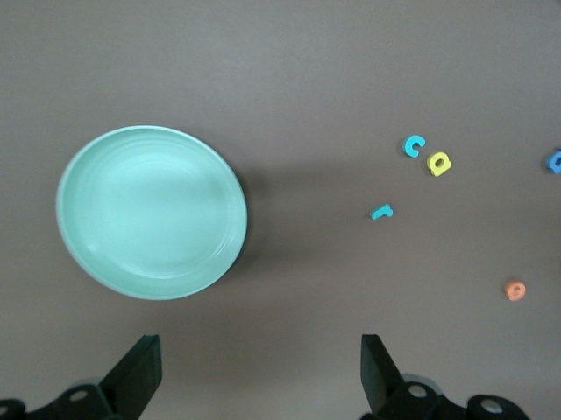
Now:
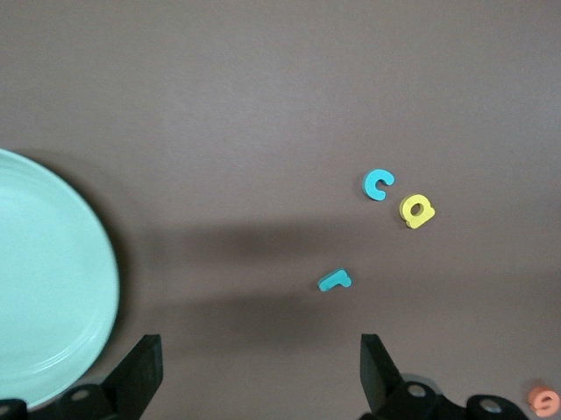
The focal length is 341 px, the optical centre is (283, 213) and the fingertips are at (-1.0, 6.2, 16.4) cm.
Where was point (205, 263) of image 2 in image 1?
[295, 197]
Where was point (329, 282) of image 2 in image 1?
[378, 213]
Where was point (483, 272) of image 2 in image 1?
[482, 206]
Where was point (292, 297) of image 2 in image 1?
[353, 223]
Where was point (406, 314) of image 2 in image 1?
[428, 235]
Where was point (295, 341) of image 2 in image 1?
[354, 253]
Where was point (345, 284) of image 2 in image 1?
[389, 215]
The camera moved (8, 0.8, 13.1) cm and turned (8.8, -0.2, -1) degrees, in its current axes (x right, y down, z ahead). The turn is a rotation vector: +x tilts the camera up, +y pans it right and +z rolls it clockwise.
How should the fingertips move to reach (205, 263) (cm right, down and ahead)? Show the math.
Same point in image 1: (295, 197)
Lens distortion: small
With the camera's turn undone = (295, 197) rotated by (-8.8, 0.2, 1) degrees = (296, 250)
Disparity in x = 296 − 205 = 91 px
Pixels from centre = 296 − 283 = 13 px
Depth = (focal length × move right − pixels from centre × move ahead) / disparity = (341 × 8 − 13 × 13.1) / 91 = (2728 − 170.3) / 91 = 2557.7 / 91 = 28.1 cm
Right of the camera = (x − centre x) × depth / focal length = (205 − 283) × 28.1 / 341 = -6.4 cm
Down from the camera = (y − centre y) × depth / focal length = (263 − 213) × 28.1 / 341 = 4.1 cm
From the fingertips = (right, down, depth) − fingertips = (-6.4, 4.1, 28.1) − (-1.0, 6.2, 16.4) = (-5.4, -2.1, 11.7) cm
Between the fingers? no
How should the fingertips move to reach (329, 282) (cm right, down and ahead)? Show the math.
Same point in image 1: (378, 213)
Lens distortion: small
With the camera's turn undone = (378, 213) rotated by (-8.8, 0.2, 1) degrees = (380, 268)
Disparity in x = 380 − 329 = 51 px
Pixels from centre = 380 − 283 = 97 px
Depth = (focal length × move right − pixels from centre × move ahead) / disparity = (341 × 8 − 97 × 13.1) / 51 = (2728 − 1270.7) / 51 = 1457.3 / 51 = 28.6 cm
Right of the camera = (x − centre x) × depth / focal length = (329 − 283) × 28.6 / 341 = 3.9 cm
Down from the camera = (y − centre y) × depth / focal length = (282 − 213) × 28.6 / 341 = 5.8 cm
From the fingertips = (right, down, depth) − fingertips = (3.9, 5.8, 28.6) − (-1.0, 6.2, 16.4) = (4.9, -0.4, 12.2) cm
Between the fingers? no
